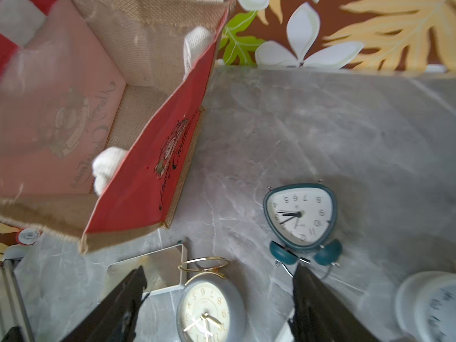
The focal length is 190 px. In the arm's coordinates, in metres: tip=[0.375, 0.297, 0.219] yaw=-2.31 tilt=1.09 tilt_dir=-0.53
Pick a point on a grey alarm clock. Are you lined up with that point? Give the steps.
Grey alarm clock: pixel (208, 308)
Spot straight below the gripper: (273, 298)
Offset right in the picture ≈ -0.075 m
Offset up in the picture ≈ -0.011 m
Picture right, in the arm's axes = (cos(yaw), sin(yaw)) = (cos(-2.31), sin(-2.31)) = (-0.674, -0.739)
Picture up, in the arm's axes = (-sin(yaw), cos(yaw)) = (0.739, -0.674)
Move = offset right × picture right + offset up × picture up = -0.075 × (-0.674, -0.739) + (-0.011) × (0.739, -0.674) = (0.042, 0.063) m
New position = tip + move = (0.375, 0.297) + (0.042, 0.063) = (0.417, 0.360) m
Distance to move = √(0.042² + 0.063²) = 0.076 m
Lined up (within 0.02 m)? 0.076 ≥ 0.02, so no
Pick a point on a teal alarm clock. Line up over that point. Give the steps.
Teal alarm clock: pixel (301, 216)
Spot straight below the gripper: (273, 298)
Offset right in the picture ≈ 0.055 m
Offset up in the picture ≈ 0.081 m
Picture right, in the arm's axes = (cos(yaw), sin(yaw)) = (cos(-2.31), sin(-2.31)) = (-0.674, -0.739)
Picture up, in the arm's axes = (-sin(yaw), cos(yaw)) = (0.739, -0.674)
Move = offset right × picture right + offset up × picture up = 0.055 × (-0.674, -0.739) + 0.081 × (0.739, -0.674) = (0.023, -0.095) m
New position = tip + move = (0.375, 0.297) + (0.023, -0.095) = (0.398, 0.202) m
Distance to move = √(0.023² + (-0.095)²) = 0.098 m
Already lined up (within 0.02 m)? 0.098 ≥ 0.02, so no
